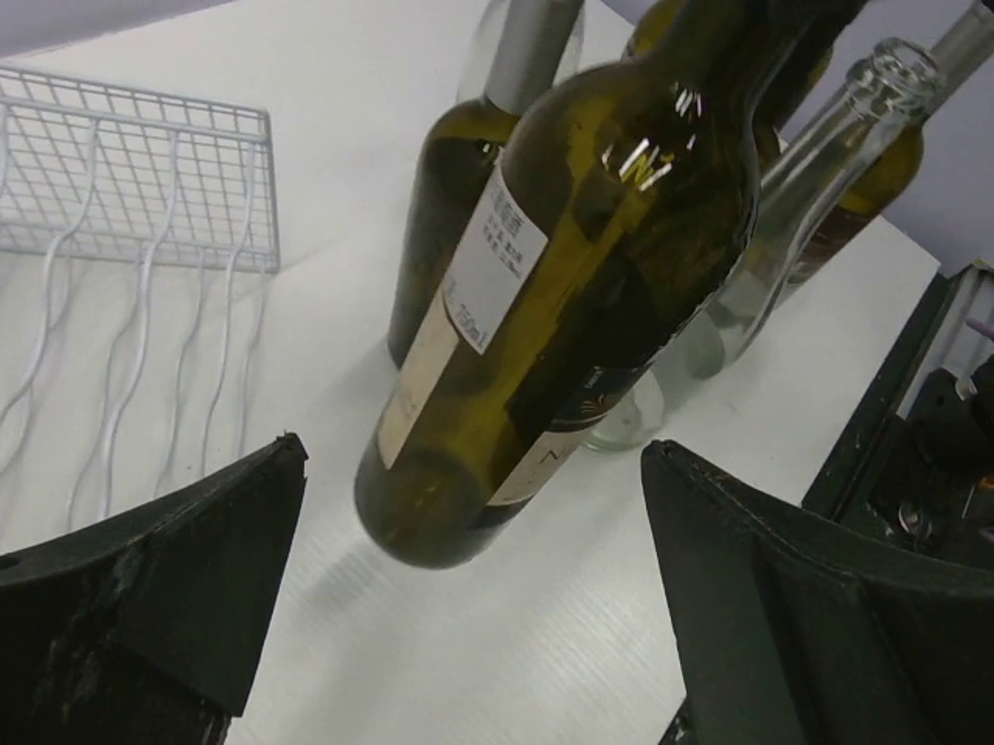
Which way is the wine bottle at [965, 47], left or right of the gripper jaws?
Right
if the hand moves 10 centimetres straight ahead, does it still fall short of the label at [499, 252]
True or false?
False
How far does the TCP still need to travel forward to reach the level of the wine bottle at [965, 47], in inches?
11.4 inches
